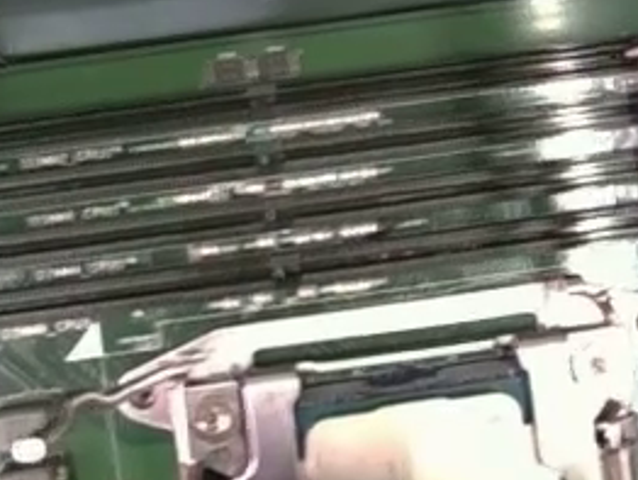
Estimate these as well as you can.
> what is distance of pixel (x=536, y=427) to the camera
7.0 in
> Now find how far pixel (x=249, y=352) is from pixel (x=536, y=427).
2.1 in
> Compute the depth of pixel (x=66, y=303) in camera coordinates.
6.8 in
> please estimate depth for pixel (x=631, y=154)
7.1 in
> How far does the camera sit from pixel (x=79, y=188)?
6.8 in
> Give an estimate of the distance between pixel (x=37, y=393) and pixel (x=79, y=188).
1.5 in
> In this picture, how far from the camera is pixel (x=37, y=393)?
6.9 in
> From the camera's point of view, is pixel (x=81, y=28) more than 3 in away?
yep
